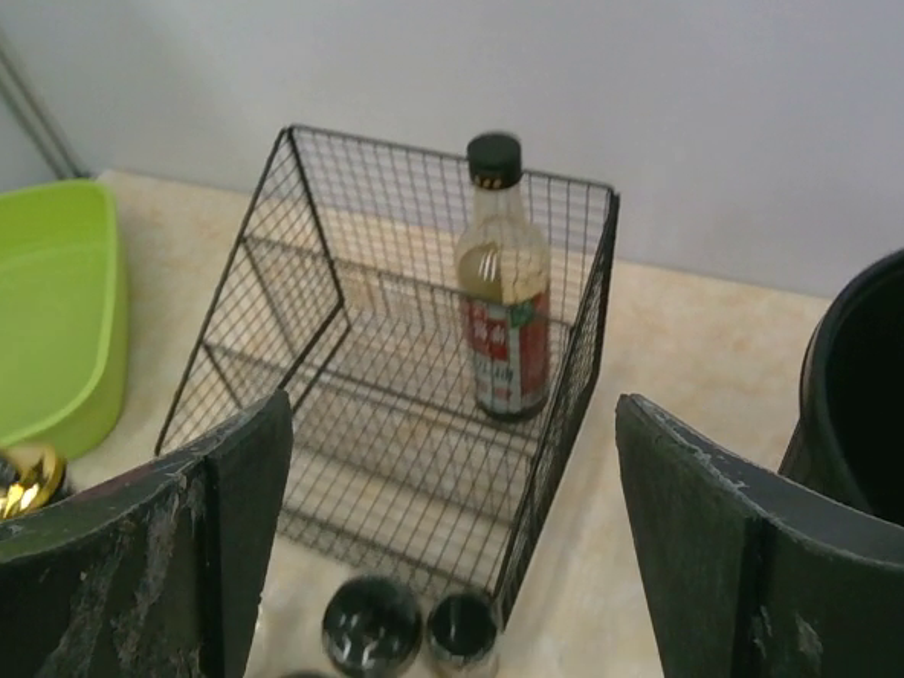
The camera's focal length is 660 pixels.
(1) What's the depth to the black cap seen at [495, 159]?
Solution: approx. 36.5 cm
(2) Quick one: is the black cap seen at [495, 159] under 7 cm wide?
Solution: yes
